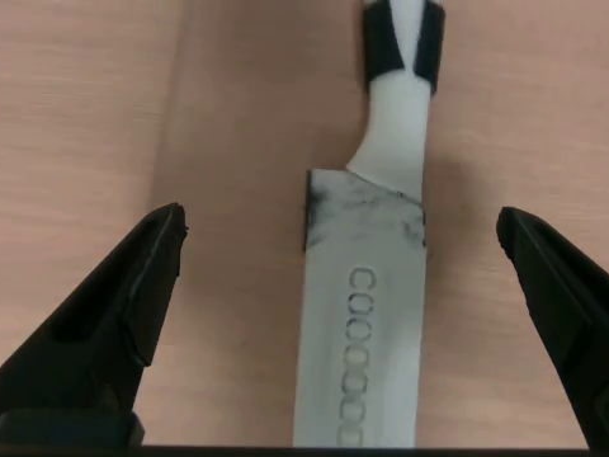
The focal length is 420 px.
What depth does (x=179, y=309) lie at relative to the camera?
0.169m

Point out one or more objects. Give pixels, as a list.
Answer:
- white knife (368, 316)

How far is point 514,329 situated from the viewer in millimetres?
164

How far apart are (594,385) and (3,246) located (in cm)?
20.6

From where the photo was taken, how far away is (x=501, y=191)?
0.173 meters

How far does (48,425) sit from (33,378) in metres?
0.012

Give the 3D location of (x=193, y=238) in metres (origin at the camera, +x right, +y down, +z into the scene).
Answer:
(-0.045, 0.004, 0.168)

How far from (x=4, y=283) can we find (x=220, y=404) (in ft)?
0.336

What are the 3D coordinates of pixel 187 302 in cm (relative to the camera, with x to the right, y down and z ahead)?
(-4.7, 3.0, 16.8)

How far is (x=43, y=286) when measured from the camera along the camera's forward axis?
0.569 ft

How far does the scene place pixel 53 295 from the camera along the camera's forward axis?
0.570ft

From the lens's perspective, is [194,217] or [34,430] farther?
[194,217]

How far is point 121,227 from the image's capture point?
6.94 inches

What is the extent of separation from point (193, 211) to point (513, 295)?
135 mm

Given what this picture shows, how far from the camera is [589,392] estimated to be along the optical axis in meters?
0.083

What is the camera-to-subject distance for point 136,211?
176mm

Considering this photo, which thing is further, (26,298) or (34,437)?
(26,298)
